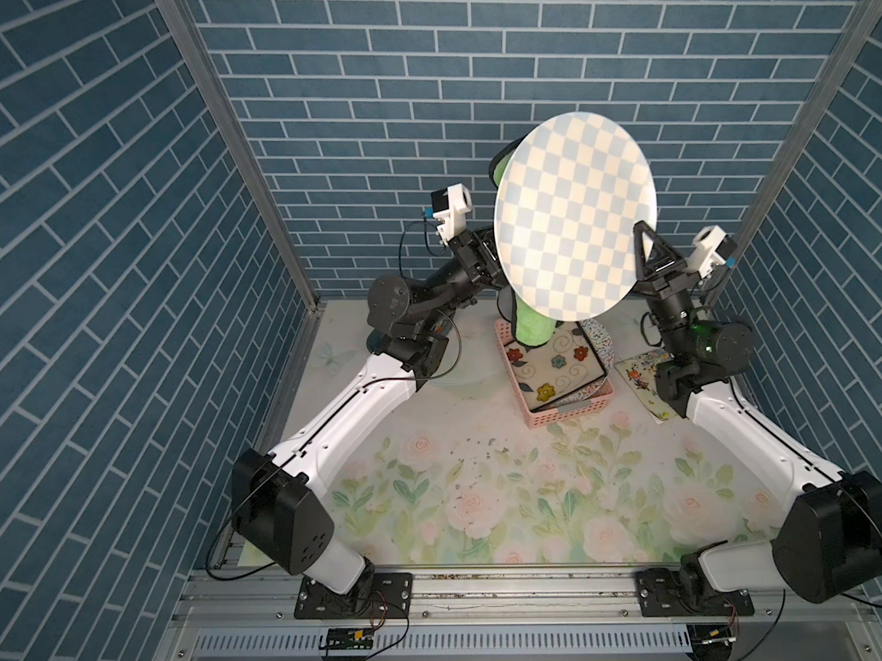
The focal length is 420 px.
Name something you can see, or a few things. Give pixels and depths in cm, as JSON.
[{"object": "pink plastic basket", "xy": [589, 398], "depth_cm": 94.1}]
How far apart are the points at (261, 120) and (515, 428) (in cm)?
86.8
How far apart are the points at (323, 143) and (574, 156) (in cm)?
65.6
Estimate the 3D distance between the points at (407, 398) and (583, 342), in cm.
57.0
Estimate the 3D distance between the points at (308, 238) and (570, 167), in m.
0.843
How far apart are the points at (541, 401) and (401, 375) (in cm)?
52.5
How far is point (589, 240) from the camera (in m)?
0.546
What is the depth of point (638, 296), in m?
0.609
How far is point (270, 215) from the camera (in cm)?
102.4
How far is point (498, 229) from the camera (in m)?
0.477
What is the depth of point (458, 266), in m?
0.525
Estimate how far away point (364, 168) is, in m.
0.961
